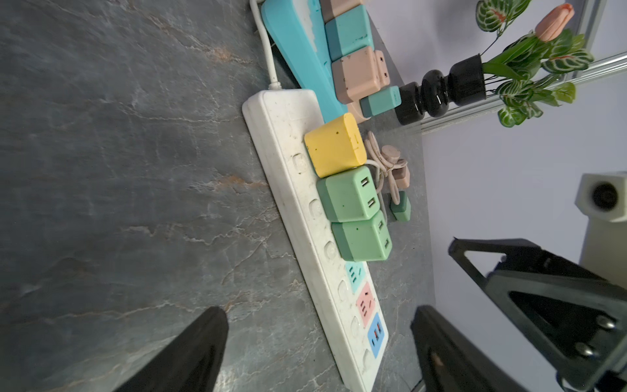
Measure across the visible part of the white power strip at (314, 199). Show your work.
Actual size ≈ 29.6 cm
Edges: (274, 90), (378, 369)
Apparent size = √((378 - 274)² + (369 - 90)²) = 298 px
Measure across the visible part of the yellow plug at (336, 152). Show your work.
Actual size ≈ 4.0 cm
Edges: (327, 123), (343, 170)
Apparent size = √((343 - 327)² + (170 - 123)²) = 50 px
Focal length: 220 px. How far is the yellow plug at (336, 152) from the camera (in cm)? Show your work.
Distance = focal length × actual size / apparent size = 220 × 4.0 / 50 = 17.6 cm
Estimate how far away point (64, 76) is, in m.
0.11
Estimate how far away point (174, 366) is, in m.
0.07
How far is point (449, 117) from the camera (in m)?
0.76
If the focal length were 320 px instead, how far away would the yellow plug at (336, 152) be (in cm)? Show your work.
Distance = focal length × actual size / apparent size = 320 × 4.0 / 50 = 25.6 cm
